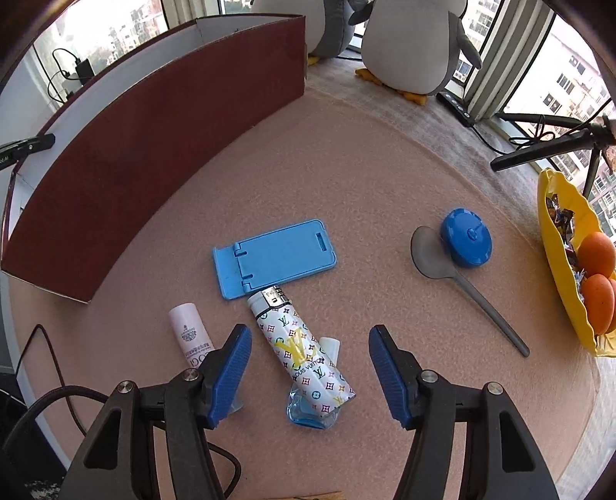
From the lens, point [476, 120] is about 23.2 cm away.
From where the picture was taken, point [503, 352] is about 14.0 cm away.
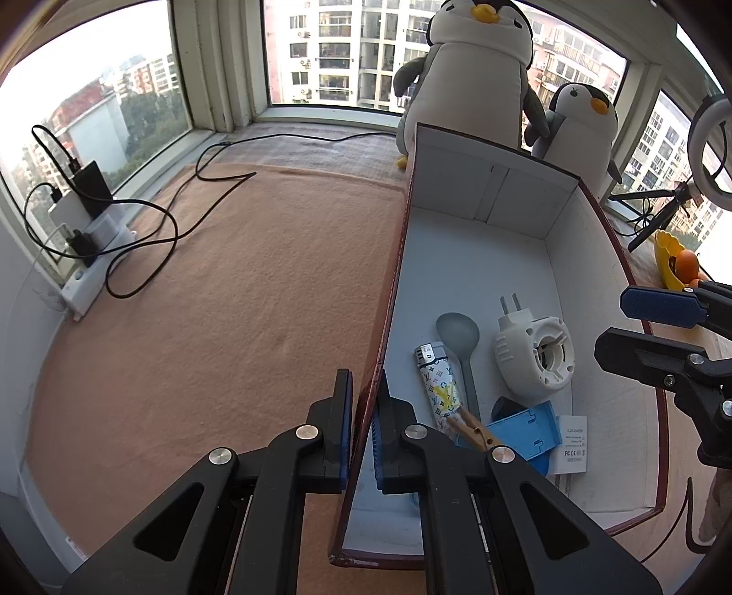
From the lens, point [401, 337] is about 21.5 cm away.
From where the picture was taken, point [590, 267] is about 19.6 cm away.
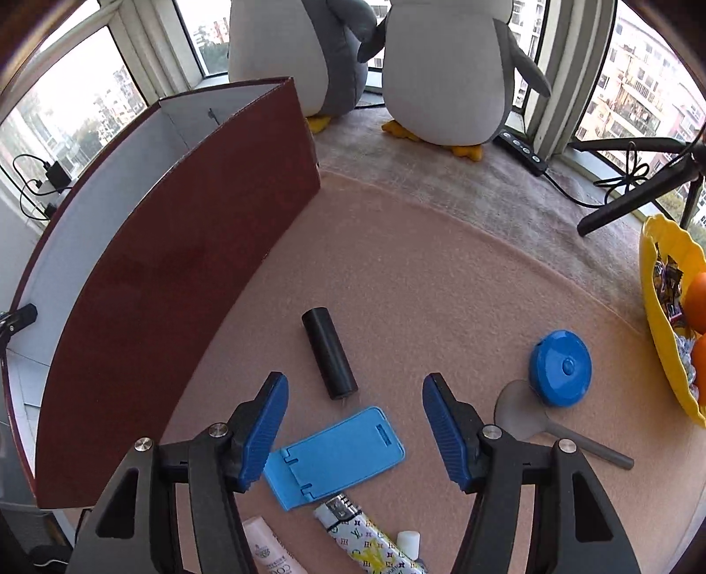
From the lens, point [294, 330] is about 16.9 cm away.
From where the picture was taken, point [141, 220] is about 9.0 cm away.
